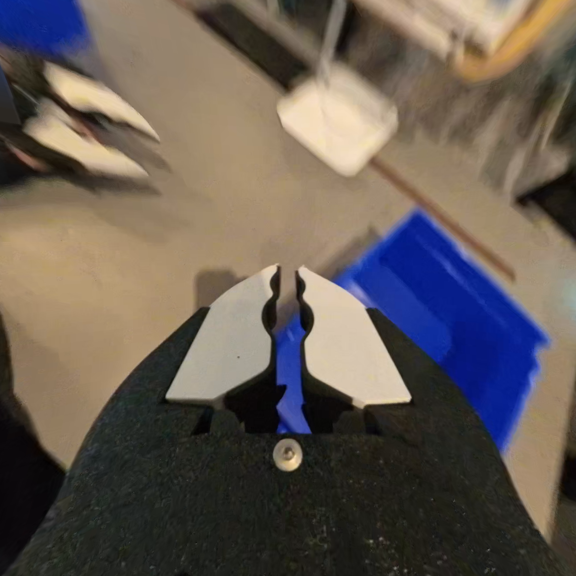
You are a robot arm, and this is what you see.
Check which of the surface at 159,22 and the surface at 140,160 is farther from the camera.
the surface at 159,22
the surface at 498,169 further than 90 centimeters from cam
Write 1 for yes and 0 for no.
1
Next, the distance between the surface at 318,343 and the surface at 498,169.
228.3 centimeters
Estimate the real-world distance between the surface at 14,454 and the surface at 40,370.
7.4 centimeters
